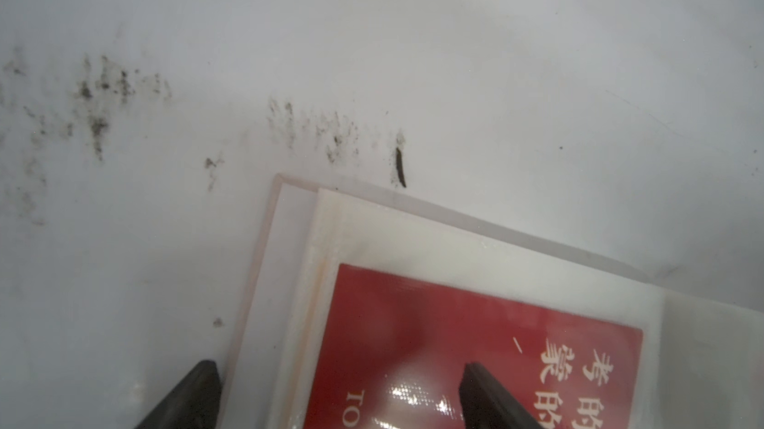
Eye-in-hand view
**Question:** left or right of the gripper, the red card? Reply in plain English.
**Answer:** I'm going with right.

**Question:** How far ahead, along the approach direction, is the red card from the gripper fingers? Reply in plain English.
**Answer:** The red card: 19 millimeters.

